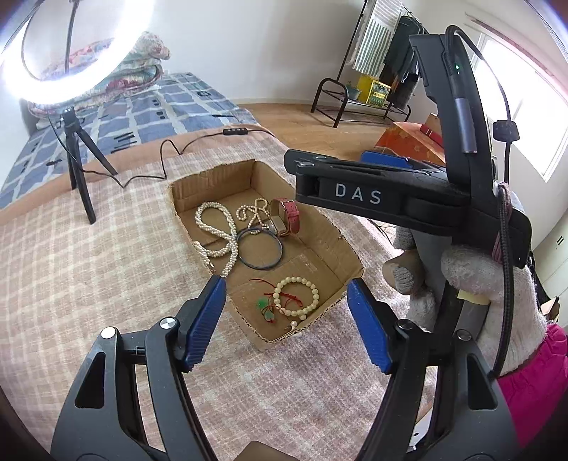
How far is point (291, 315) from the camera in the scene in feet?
0.852

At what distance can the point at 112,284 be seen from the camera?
0.726ft

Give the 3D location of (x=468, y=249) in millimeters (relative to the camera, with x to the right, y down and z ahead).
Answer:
(84, 12, 73)

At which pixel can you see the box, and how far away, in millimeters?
(325,245), 322 millimeters

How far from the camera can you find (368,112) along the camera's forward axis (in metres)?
2.363

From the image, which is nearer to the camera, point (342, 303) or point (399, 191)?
point (399, 191)

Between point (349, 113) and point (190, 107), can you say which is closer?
point (190, 107)

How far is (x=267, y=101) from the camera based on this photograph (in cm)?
174.9

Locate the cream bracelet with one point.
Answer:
(300, 296)

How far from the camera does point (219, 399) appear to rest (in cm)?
17.6

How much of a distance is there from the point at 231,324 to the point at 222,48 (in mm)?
1701

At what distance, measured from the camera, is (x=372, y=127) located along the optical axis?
6.757 feet

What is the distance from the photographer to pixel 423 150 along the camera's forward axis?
1.251 m

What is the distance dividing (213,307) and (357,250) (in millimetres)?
319

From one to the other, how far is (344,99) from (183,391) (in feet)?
6.220

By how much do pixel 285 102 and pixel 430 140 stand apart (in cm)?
134.9

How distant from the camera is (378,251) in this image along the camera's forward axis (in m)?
0.372

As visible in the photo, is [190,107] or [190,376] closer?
[190,376]

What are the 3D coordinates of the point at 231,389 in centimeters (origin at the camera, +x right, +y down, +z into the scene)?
(-5.9, 18.5, 18.7)
